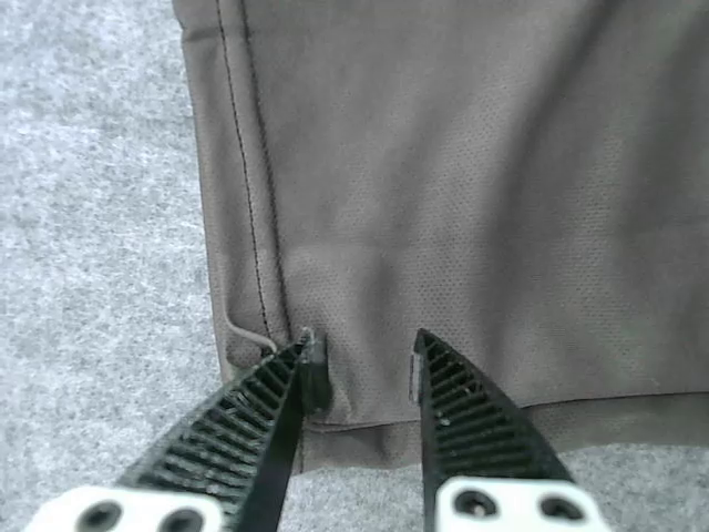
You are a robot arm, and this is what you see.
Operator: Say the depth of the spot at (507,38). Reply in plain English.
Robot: 143 millimetres from the camera.
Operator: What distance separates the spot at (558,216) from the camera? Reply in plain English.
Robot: The spot at (558,216) sits about 147 millimetres away.
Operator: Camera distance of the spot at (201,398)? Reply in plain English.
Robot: The depth is 162 millimetres.
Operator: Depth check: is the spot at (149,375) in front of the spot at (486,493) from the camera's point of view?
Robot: No.
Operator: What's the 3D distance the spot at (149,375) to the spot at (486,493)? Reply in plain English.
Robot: Around 121 millimetres, point to point.
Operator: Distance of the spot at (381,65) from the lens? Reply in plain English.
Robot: Estimated at 146 millimetres.
